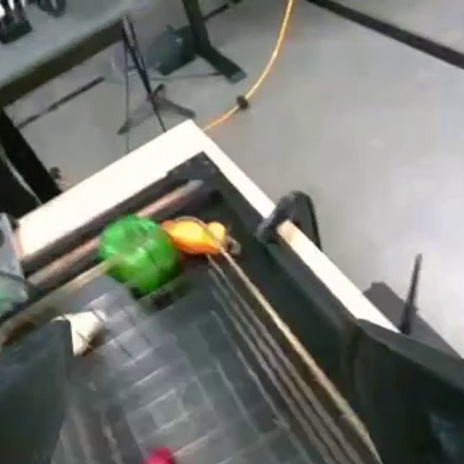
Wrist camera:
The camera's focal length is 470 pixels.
Give me the range from the camera to the green pepper. Measure in inches. Roughly is fine. Answer in JSON.
Answer:
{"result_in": 20}
Could you tell me whether the green pepper would fit into a gap 2.5 inches wide? Answer in JSON.
Answer:
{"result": false}
